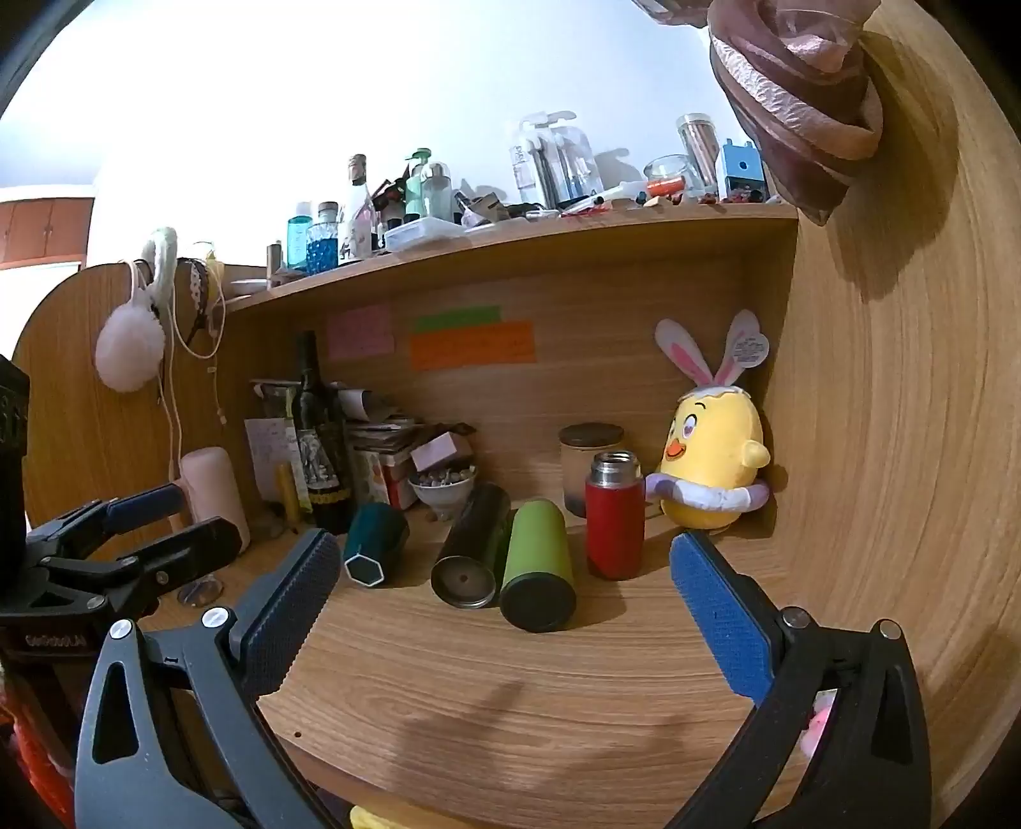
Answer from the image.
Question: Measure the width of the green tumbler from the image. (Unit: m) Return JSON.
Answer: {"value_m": 0.059}

